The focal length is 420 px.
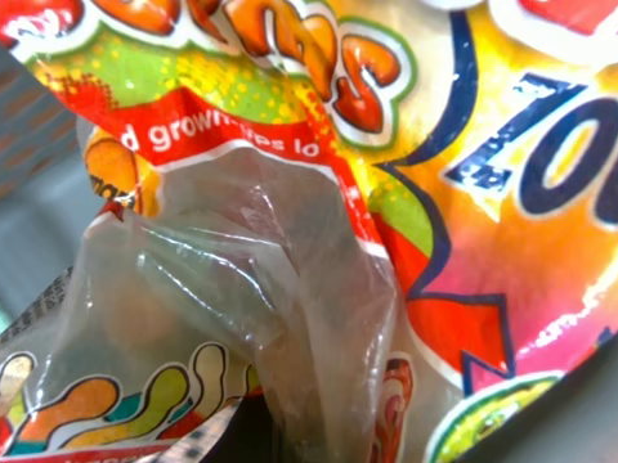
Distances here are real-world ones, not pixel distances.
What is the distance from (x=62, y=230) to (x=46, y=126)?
94 mm

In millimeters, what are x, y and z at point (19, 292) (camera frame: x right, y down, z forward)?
(-236, 50, 346)

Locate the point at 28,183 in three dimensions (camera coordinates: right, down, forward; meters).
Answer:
(-0.222, -0.038, 0.337)

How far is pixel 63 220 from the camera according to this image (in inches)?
13.76

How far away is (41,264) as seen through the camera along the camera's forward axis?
348 mm

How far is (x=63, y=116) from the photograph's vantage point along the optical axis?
0.968 feet

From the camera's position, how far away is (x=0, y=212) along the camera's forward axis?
341 millimetres

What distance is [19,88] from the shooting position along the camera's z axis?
0.251 m

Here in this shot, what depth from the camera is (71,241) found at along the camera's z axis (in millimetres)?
350

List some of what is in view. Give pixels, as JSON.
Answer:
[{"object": "bag", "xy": [334, 257]}]

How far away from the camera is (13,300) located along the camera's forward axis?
34.5cm

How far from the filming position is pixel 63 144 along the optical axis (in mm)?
324
